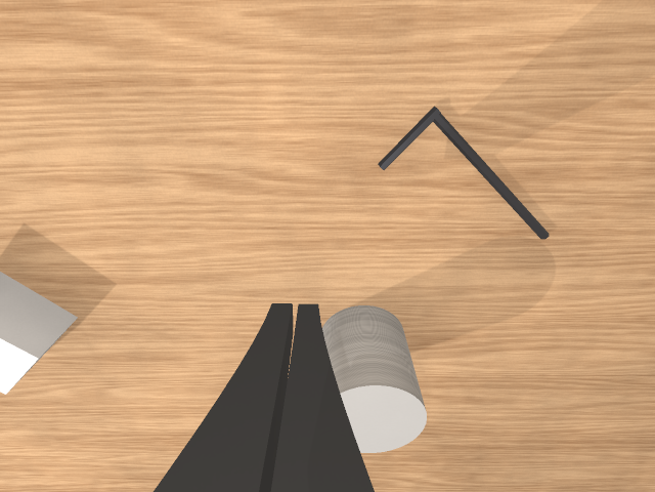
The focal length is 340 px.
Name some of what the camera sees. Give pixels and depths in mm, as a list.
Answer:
- cylinder (375, 377): 140 mm
- hex key (472, 157): 138 mm

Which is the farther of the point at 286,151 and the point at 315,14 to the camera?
the point at 286,151

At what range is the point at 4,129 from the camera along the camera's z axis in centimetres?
13.6

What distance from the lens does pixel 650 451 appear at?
24.6 centimetres

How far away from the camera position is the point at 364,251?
0.538 feet

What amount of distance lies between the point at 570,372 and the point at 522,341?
44 millimetres

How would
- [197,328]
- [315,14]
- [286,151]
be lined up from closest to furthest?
[315,14], [286,151], [197,328]

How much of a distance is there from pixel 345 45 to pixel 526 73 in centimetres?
6.8

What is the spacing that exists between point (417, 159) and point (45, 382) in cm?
25.4

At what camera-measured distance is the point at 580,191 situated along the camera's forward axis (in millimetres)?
149

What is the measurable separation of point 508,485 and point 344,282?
0.238 m

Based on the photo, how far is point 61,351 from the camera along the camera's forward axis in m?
0.197

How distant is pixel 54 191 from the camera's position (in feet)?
0.489

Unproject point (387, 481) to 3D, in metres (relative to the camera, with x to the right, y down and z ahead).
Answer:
(0.047, 0.184, 0.266)

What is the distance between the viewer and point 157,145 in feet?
0.457

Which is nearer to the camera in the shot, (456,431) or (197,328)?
(197,328)

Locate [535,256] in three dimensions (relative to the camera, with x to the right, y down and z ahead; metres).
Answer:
(0.102, 0.005, 0.165)

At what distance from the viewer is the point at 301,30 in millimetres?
120
